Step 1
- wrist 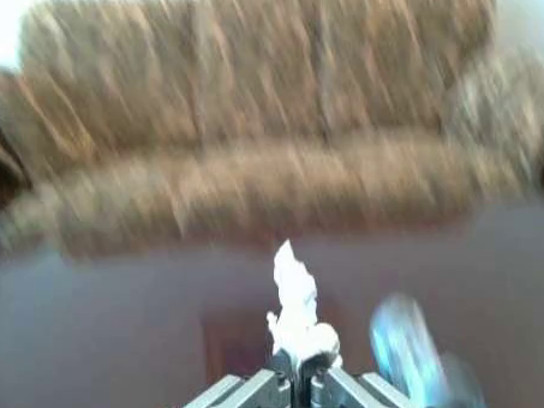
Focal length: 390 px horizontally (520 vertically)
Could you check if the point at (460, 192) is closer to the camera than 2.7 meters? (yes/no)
Yes.
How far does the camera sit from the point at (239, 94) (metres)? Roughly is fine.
1.7
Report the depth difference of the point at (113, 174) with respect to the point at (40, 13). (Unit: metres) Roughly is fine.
-0.3
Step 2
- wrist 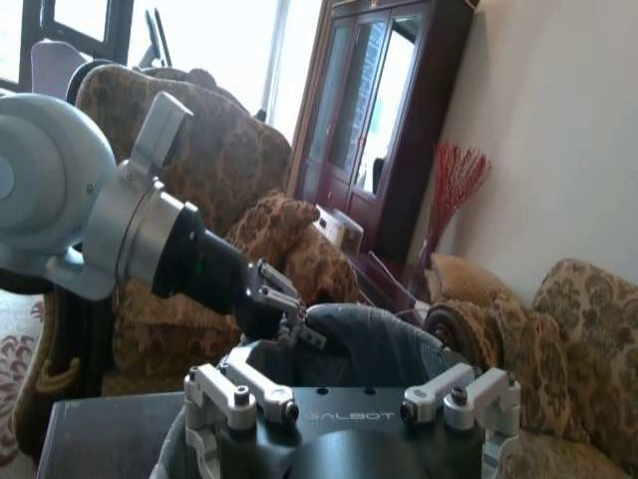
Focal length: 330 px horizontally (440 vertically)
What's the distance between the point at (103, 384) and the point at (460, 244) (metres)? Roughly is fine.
2.2
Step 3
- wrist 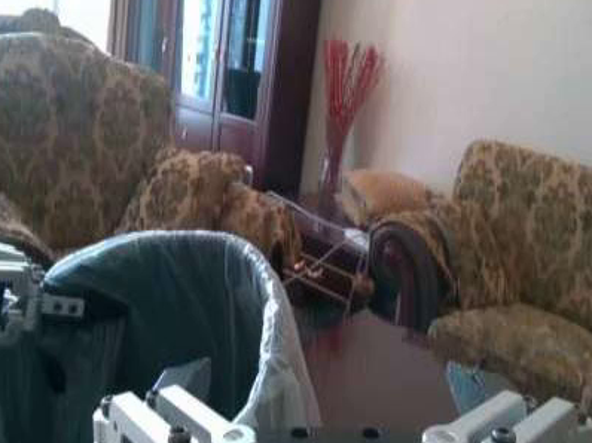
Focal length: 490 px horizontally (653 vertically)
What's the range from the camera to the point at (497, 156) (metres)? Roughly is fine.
2.3
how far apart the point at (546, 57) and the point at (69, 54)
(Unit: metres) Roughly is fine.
2.2
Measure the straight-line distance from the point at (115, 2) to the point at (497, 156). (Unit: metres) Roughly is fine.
3.0
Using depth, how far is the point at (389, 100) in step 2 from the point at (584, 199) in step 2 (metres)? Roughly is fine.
1.5
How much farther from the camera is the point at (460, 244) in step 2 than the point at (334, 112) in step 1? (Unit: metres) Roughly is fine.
0.7
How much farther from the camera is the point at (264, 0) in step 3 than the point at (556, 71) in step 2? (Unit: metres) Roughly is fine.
1.1
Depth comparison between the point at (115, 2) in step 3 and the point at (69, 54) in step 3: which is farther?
point at (115, 2) in step 3
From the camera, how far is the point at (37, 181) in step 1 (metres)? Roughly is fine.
1.3
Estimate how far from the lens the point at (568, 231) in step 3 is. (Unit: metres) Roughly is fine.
2.1
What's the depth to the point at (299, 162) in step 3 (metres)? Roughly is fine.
3.3
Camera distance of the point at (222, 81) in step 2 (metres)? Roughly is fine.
3.4
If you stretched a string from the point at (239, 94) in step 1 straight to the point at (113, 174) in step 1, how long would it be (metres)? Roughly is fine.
0.6
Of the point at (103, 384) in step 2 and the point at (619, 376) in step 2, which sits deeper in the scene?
point at (619, 376) in step 2
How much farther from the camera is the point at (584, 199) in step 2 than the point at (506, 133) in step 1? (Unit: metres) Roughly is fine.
0.4
